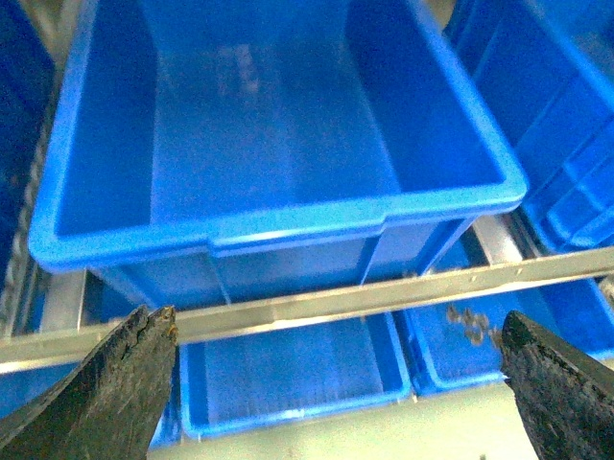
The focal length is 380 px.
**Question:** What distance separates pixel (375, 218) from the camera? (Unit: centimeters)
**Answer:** approximately 26.2 centimeters

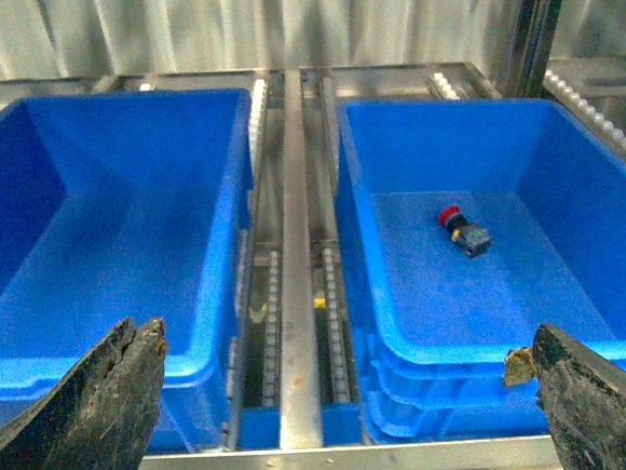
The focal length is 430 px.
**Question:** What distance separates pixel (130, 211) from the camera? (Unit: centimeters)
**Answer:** approximately 70.6 centimeters

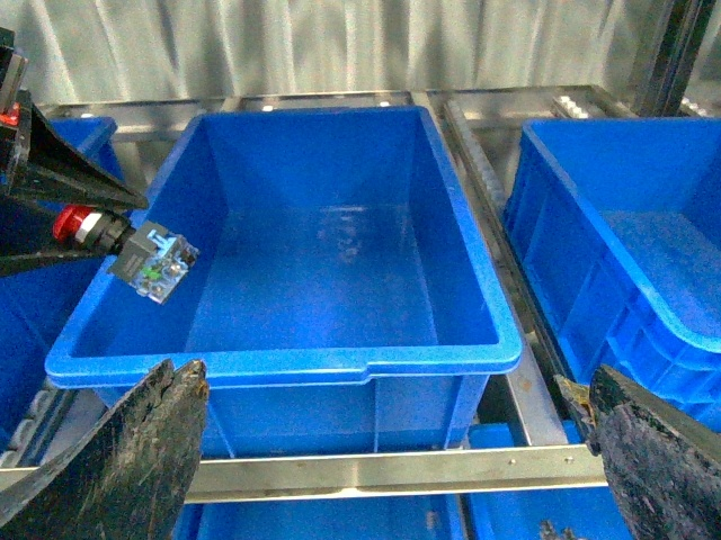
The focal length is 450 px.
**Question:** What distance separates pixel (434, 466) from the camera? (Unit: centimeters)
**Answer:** approximately 40.0 centimeters

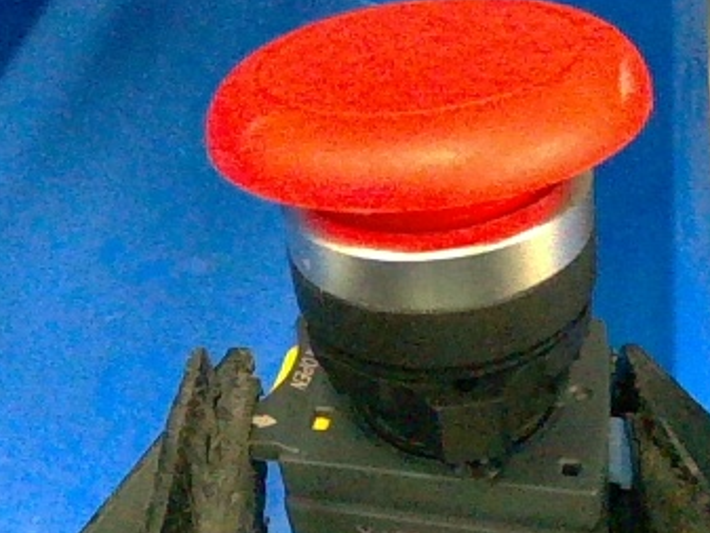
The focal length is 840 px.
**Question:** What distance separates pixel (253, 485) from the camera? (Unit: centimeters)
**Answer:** approximately 8.3 centimeters

